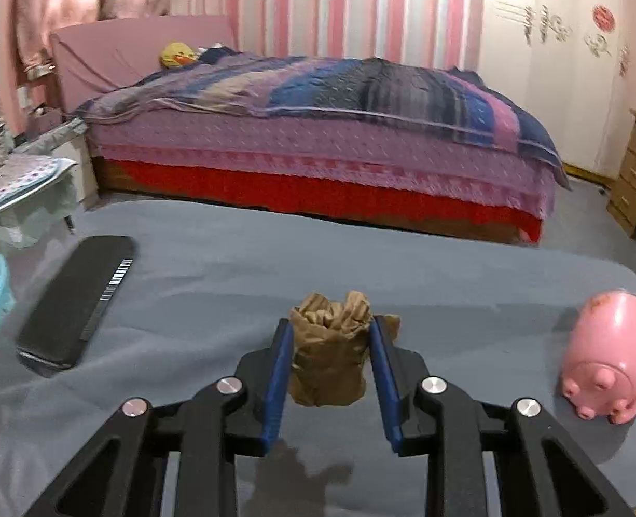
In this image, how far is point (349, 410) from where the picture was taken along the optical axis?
0.18 m

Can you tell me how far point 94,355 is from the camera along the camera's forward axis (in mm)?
191

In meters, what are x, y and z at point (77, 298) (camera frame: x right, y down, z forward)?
(-0.209, 0.037, 0.219)

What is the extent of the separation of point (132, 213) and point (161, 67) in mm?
2130

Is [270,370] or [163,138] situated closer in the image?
[270,370]

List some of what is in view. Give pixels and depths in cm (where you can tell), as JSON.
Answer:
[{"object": "pink pig-shaped cup", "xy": [611, 358]}, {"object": "bed", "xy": [329, 146], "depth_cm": 101.3}, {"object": "crumpled brown paper ball", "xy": [329, 353], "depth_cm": 11.4}, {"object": "table", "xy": [458, 281], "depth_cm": 25.2}, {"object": "black flat case", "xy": [77, 296], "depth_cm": 22.0}]

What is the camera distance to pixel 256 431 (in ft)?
0.21

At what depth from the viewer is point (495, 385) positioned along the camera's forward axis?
0.18m

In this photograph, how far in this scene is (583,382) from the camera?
0.477 ft

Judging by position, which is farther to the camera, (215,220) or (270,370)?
(215,220)

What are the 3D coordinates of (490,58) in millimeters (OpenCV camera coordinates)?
(1206, -1390, 1680)

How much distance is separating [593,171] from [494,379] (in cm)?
283.9

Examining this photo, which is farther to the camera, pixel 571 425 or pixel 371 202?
pixel 371 202

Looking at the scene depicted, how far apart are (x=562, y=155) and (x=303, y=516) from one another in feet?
9.22

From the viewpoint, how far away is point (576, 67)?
4.762ft

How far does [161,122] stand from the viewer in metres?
1.11

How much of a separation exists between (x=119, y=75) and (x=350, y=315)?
2150 mm

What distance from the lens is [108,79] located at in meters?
1.38
